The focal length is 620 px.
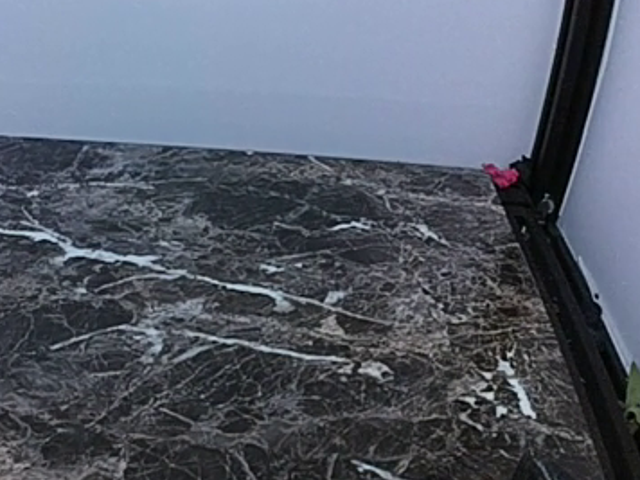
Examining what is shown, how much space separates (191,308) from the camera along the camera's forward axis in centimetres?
32.0

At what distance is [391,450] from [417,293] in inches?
4.39

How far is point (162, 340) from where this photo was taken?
0.978 ft

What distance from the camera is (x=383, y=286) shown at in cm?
35.0

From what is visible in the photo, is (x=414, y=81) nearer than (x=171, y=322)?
No

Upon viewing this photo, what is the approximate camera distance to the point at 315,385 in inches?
11.20

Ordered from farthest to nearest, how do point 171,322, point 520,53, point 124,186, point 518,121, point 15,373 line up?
1. point 518,121
2. point 520,53
3. point 124,186
4. point 171,322
5. point 15,373

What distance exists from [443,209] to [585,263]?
13.2 cm

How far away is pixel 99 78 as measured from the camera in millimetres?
470

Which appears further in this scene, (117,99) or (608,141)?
(117,99)

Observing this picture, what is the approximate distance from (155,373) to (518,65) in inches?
14.31

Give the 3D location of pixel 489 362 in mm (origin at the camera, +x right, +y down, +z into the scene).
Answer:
(88, 63, 306)

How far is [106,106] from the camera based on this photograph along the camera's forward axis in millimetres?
485

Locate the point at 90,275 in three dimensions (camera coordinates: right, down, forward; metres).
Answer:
(-0.129, 0.022, 0.332)

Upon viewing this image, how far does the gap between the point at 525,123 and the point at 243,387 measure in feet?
1.125

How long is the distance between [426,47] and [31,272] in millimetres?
329

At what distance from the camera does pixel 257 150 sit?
20.01 inches

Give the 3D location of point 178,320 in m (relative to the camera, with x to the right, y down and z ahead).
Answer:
(-0.072, 0.042, 0.311)

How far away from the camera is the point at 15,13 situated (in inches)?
17.14

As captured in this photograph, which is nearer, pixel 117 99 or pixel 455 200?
pixel 455 200

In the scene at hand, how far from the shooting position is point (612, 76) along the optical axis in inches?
16.40

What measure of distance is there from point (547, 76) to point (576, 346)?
0.769 ft

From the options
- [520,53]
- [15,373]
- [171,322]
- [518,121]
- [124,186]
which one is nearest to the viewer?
[15,373]
